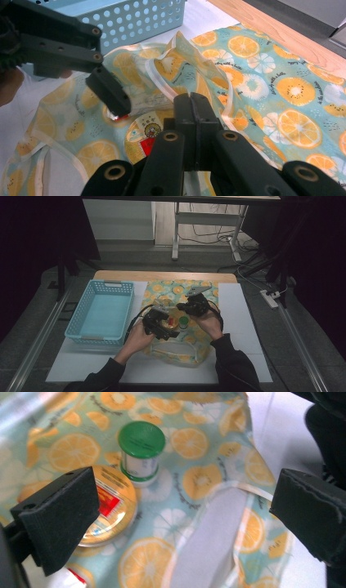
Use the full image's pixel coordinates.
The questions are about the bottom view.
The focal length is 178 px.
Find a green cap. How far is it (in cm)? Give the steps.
Pixel: (140, 453)
Endpoints: (118, 440), (164, 440)
Apparent size = 164 − 118 = 46 px
Actual size ≈ 3.9 cm
Depth = focal length × actual size / apparent size = 178 × 3.9 / 46 = 15.1 cm
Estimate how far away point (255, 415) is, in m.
0.298
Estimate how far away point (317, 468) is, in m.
0.276
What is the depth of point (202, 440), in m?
0.228
